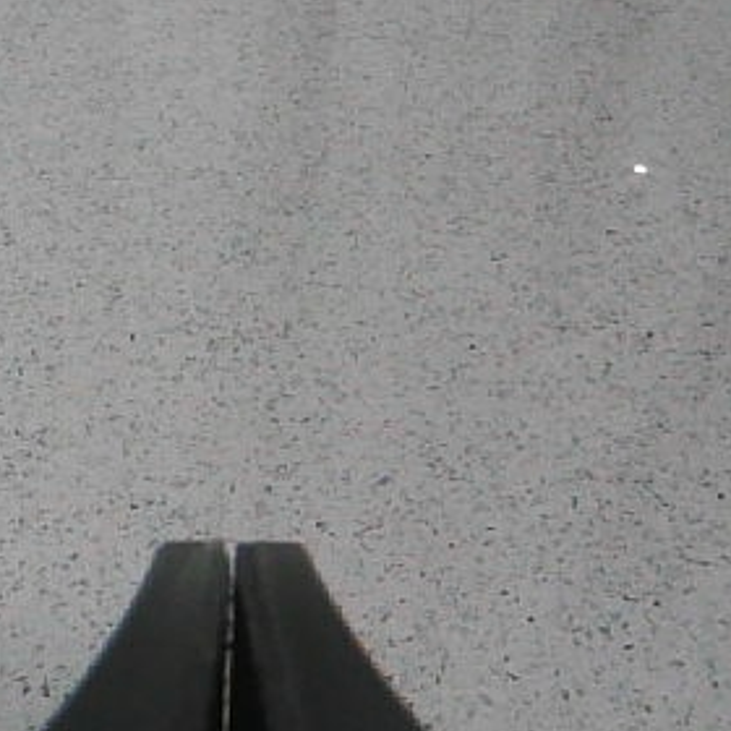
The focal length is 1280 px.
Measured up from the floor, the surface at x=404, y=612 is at 0.0 in.
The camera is 12.7 in above the floor.
